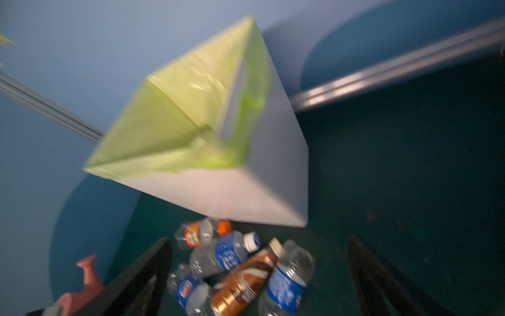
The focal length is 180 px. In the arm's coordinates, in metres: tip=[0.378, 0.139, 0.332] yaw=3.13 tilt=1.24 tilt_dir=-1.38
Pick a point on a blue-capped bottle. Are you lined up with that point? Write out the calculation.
Blue-capped bottle: at (292, 275)
Spot straight below the gripper: (342, 291)
Offset right in the picture ≈ -0.065 m
Offset up in the picture ≈ 0.018 m
Picture right, in the arm's axes = (cos(yaw), sin(yaw)) = (cos(3.13), sin(3.13)) = (-1.000, 0.012)
Picture up, in the arm's axes = (-sin(yaw), cos(yaw)) = (-0.012, -1.000)
Move = offset right × picture right + offset up × picture up = -0.065 × (-1.000, 0.012) + 0.018 × (-0.012, -1.000) = (0.065, -0.019) m
Goal = tip + move = (0.378, 0.139) + (0.065, -0.019) = (0.443, 0.120) m
Length of the move = √(0.065² + (-0.019)²) = 0.068 m
Lined up (within 0.02 m)? 0.068 ≥ 0.02, so no
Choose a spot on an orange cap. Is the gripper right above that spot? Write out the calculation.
Orange cap: at (225, 225)
Spot straight below the gripper: (342, 291)
Offset right in the picture ≈ -0.217 m
Offset up in the picture ≈ 0.122 m
Picture right, in the arm's axes = (cos(yaw), sin(yaw)) = (cos(3.13), sin(3.13)) = (-1.000, 0.012)
Picture up, in the arm's axes = (-sin(yaw), cos(yaw)) = (-0.012, -1.000)
Move = offset right × picture right + offset up × picture up = -0.217 × (-1.000, 0.012) + 0.122 × (-0.012, -1.000) = (0.216, -0.125) m
Goal = tip + move = (0.378, 0.139) + (0.216, -0.125) = (0.594, 0.014) m
Length of the move = √(0.216² + (-0.125)²) = 0.250 m
Lined up (within 0.02 m)? 0.250 ≥ 0.02, so no
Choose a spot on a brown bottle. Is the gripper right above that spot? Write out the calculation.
Brown bottle: at (237, 290)
Spot straight below the gripper: (342, 291)
Offset right in the picture ≈ -0.172 m
Offset up in the picture ≈ 0.005 m
Picture right, in the arm's axes = (cos(yaw), sin(yaw)) = (cos(3.13), sin(3.13)) = (-1.000, 0.012)
Picture up, in the arm's axes = (-sin(yaw), cos(yaw)) = (-0.012, -1.000)
Move = offset right × picture right + offset up × picture up = -0.172 × (-1.000, 0.012) + 0.005 × (-0.012, -1.000) = (0.172, -0.007) m
Goal = tip + move = (0.378, 0.139) + (0.172, -0.007) = (0.550, 0.132) m
Length of the move = √(0.172² + (-0.007)²) = 0.172 m
Lined up (within 0.02 m)? 0.172 ≥ 0.02, so no
